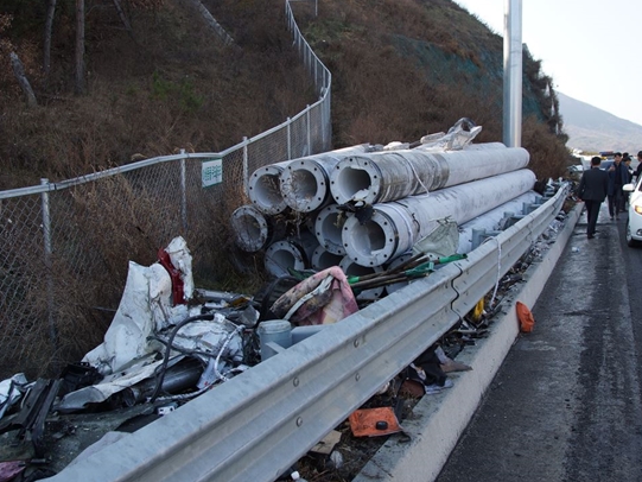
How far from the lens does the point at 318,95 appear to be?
22.7 m

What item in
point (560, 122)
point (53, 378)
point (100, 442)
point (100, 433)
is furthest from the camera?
point (560, 122)

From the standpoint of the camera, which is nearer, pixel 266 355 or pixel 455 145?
pixel 266 355

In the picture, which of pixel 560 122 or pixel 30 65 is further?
pixel 560 122

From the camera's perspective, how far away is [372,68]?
87.9 feet

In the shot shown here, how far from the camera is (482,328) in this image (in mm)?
5481

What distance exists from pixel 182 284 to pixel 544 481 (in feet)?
11.1

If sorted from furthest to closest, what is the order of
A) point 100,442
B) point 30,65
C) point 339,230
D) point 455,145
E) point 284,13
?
point 284,13 → point 30,65 → point 455,145 → point 339,230 → point 100,442

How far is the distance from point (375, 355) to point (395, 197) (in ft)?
12.1

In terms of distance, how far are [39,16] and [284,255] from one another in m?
16.8

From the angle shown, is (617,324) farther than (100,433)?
Yes

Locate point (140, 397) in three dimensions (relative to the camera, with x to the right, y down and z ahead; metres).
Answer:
(-1.15, 1.00, 4.06)

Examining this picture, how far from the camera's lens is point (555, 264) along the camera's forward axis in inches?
403

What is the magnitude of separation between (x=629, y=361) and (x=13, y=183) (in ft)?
30.2

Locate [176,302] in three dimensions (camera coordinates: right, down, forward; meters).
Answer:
(-1.26, 0.53, 5.55)

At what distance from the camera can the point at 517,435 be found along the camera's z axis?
13.2 ft

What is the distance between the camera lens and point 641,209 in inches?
451

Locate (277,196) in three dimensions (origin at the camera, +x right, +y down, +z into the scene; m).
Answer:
(-0.49, -0.49, 7.05)

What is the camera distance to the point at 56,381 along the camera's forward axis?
3.94 meters

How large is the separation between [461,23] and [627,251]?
39.0 metres

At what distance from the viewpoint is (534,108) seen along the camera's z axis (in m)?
43.3

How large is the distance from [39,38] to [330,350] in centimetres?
2016

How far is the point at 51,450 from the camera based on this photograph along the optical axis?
3418 mm
